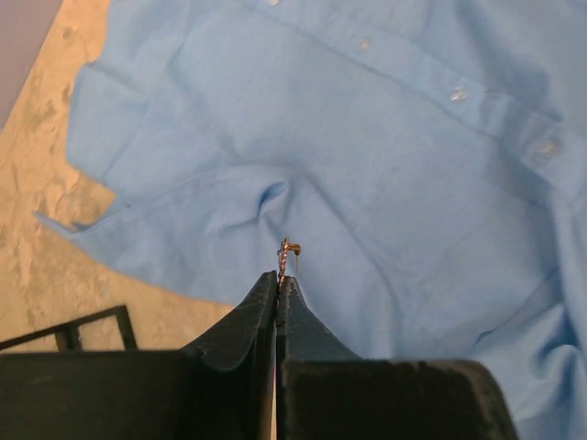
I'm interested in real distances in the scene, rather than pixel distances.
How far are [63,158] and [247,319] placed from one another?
1.195 feet

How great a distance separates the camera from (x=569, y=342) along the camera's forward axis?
20.7 cm

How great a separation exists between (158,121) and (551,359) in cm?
34.6

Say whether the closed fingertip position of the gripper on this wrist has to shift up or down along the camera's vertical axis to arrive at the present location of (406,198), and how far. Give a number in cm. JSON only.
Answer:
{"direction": "up", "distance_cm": 4.3}

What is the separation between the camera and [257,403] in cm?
6.0

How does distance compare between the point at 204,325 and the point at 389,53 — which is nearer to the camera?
the point at 389,53

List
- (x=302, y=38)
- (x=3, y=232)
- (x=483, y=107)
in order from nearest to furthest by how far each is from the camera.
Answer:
1. (x=483, y=107)
2. (x=302, y=38)
3. (x=3, y=232)

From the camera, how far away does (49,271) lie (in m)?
0.36

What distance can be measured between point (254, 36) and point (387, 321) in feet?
0.85

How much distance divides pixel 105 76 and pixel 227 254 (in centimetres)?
21.0

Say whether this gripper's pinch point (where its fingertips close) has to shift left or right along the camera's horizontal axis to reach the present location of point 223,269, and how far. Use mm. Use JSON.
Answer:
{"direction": "left", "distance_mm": 57}

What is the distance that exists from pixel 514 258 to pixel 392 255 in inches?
3.24

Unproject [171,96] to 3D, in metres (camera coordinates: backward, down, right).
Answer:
(-0.324, -0.115, -0.117)

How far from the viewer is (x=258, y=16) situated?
0.999 ft

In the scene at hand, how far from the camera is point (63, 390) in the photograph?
31 mm

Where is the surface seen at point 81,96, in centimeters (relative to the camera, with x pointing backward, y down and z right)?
(-34.2, -12.2, -21.1)

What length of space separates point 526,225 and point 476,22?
0.15 m

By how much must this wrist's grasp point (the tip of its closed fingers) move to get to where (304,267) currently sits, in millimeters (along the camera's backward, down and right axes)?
(-132, 10, 13)

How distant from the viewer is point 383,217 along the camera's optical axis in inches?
10.98

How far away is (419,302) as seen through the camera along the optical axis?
0.27 m

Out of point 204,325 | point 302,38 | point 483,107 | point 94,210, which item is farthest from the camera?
point 94,210

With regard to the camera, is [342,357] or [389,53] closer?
[342,357]

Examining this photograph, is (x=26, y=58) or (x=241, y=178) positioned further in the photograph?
(x=26, y=58)

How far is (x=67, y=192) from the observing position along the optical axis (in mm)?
361

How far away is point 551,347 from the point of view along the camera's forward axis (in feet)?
0.68

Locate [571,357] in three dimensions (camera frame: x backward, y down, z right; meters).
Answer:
(-0.203, 0.077, 0.156)

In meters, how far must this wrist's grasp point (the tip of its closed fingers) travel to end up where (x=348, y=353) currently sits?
0.08
